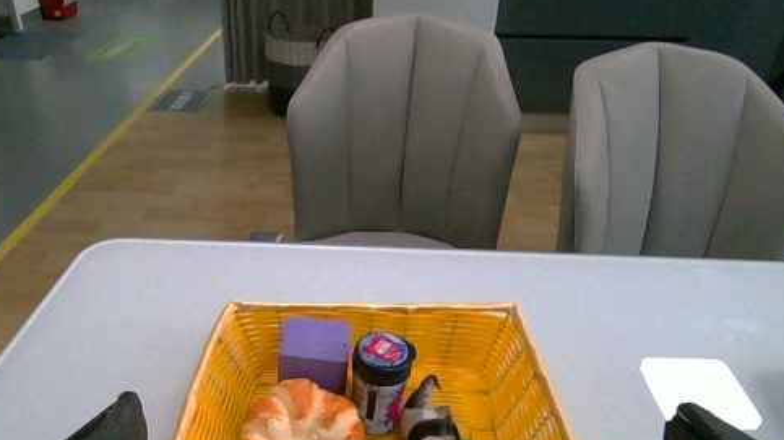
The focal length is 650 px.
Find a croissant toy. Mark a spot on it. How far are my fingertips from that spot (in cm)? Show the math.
Where the fingertips would meet: at (396, 421), depth: about 10.2 cm
Croissant toy: at (299, 421), depth: about 50.9 cm
Forward = object depth - fingertip depth = 50.9 - 10.2 = 40.7 cm
Right of the fingertips: about -4.1 cm
Down from the fingertips: about 8.6 cm
Straight-line distance = sqrt(forward^2 + right^2 + down^2) = sqrt(40.7^2 + (-4.1)^2 + 8.6^2) = 41.8 cm
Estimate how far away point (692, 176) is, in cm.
109.8
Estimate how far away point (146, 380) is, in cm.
62.6
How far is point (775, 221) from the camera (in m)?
1.088
